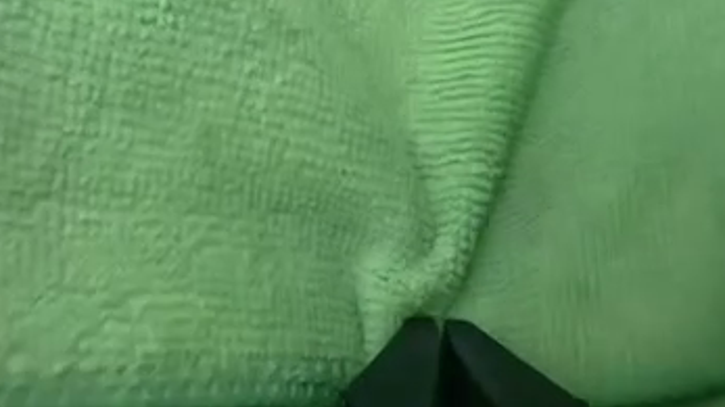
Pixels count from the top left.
Work out how far the lime green towel @ 423,291 is from the camera's viewpoint. Report lengths in inches. No need to be exact. Digits only.

4

Looking at this photo, would you say pixel 205,305 is nearer to the camera than pixel 600,172? (Y/N)

Y.

What is the true 3D distance from the lime green towel @ 423,291 to pixel 36,224? Report lengths in inches. No need to be exact. Digits only.

2

At what distance from the camera does pixel 120,230 appear? Report lengths in inches. No need to be exact. Digits only.

4

